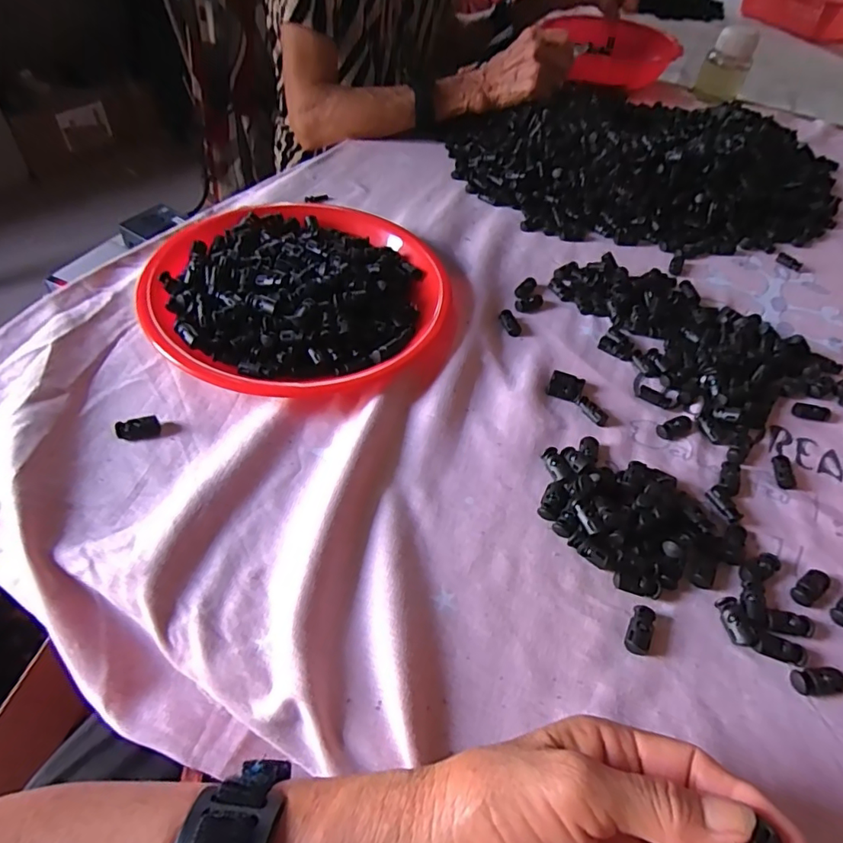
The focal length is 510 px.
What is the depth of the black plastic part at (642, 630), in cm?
30.6
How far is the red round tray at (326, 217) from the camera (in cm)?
45.6
